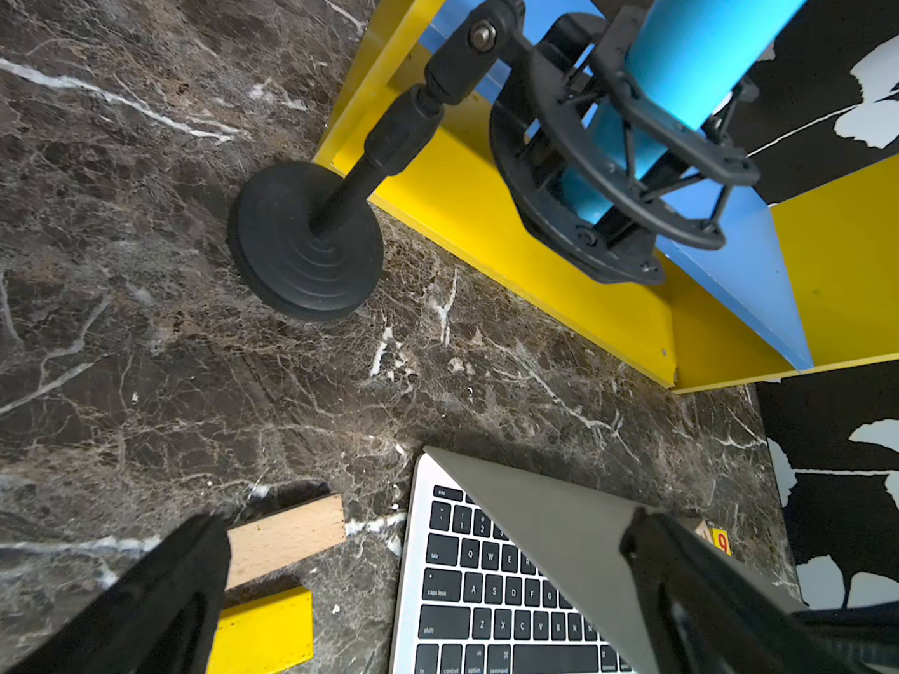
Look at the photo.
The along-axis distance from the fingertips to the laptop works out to 119 mm.
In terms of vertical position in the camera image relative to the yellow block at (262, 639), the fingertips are further up.
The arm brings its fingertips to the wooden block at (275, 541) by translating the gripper 80 mm to the left, 123 mm down and 82 mm forward.
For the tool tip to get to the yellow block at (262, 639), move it 80 mm to the left, 149 mm down and 52 mm forward.
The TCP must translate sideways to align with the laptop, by 65 mm to the right.
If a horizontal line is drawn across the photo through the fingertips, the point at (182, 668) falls below it.
